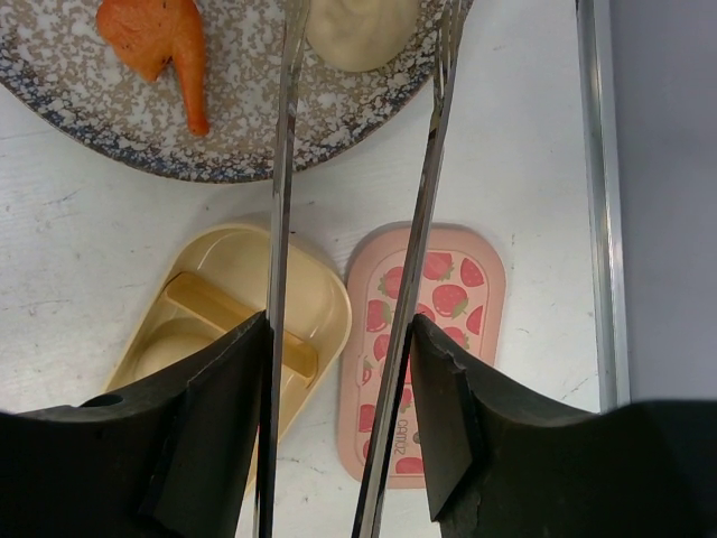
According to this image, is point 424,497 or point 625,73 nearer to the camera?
point 625,73

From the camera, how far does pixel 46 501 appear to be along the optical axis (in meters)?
0.047

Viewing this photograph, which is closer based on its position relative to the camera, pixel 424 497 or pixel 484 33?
pixel 484 33

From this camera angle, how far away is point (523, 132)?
0.879 feet

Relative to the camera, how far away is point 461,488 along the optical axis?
77 mm

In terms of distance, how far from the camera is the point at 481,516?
72 millimetres

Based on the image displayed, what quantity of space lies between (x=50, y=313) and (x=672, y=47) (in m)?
0.392

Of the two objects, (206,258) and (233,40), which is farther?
(206,258)

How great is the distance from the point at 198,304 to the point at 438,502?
189 mm

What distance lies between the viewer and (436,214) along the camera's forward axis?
275mm

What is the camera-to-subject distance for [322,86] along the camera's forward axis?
0.242m

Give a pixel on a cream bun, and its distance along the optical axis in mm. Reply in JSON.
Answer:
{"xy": [360, 28], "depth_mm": 208}

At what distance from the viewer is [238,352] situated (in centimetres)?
10.7

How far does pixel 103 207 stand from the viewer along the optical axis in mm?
254

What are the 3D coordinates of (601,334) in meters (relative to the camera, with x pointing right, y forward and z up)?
(0.173, 0.312, -0.042)

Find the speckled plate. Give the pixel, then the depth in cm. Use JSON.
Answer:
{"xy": [67, 107], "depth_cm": 22.4}

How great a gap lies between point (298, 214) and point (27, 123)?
15.6 cm

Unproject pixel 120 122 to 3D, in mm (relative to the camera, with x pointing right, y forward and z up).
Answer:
(-127, 231, 81)

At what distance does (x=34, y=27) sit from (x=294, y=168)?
0.146 metres
